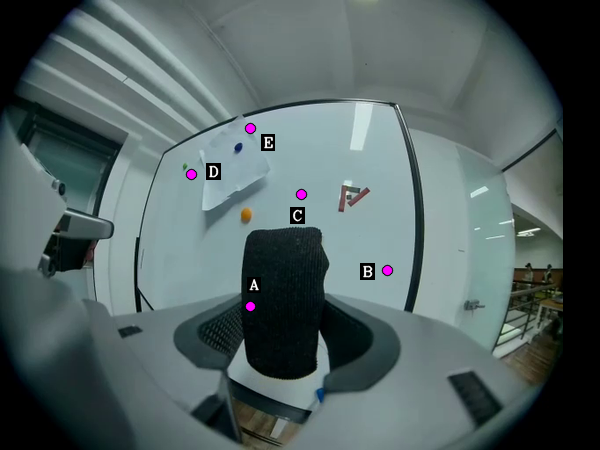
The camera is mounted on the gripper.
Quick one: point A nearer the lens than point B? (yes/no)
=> Yes.
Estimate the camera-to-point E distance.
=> Around 0.374 meters.
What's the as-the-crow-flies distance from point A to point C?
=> Around 0.238 meters.
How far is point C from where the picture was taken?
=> Around 0.278 meters.
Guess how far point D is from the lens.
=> Around 0.440 meters.
